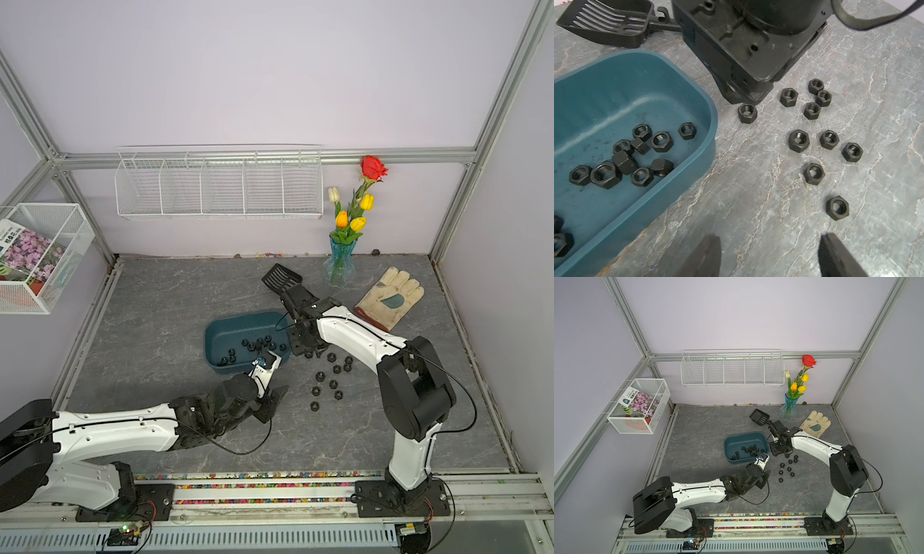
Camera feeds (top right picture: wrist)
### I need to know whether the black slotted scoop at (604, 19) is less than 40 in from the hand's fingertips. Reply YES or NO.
YES

